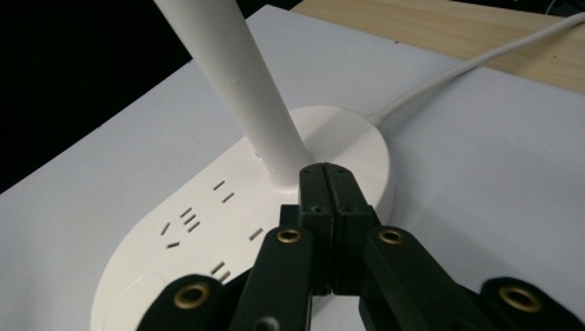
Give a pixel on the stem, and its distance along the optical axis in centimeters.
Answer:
[236,76], 10.7 centimeters

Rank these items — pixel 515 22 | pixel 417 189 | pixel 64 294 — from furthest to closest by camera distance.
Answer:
pixel 515 22
pixel 64 294
pixel 417 189

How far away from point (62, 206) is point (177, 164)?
0.402 ft

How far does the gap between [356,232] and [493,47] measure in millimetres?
249

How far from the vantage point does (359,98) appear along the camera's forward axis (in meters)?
0.23

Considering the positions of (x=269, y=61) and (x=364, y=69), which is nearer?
(x=364, y=69)

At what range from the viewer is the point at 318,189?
0.282 ft

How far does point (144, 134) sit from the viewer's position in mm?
301

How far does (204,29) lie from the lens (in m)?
0.09

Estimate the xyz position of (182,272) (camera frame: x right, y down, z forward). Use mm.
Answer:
(-55, 54, 150)

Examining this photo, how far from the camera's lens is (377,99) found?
22.0 cm

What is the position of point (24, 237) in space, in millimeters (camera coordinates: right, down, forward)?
(-239, 65, 265)

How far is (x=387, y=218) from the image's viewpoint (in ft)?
0.50

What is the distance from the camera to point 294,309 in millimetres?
49

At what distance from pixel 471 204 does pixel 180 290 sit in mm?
148

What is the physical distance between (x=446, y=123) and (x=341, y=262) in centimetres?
14.8

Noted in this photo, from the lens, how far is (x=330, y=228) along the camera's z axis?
0.07m

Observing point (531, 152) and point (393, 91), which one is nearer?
point (531, 152)
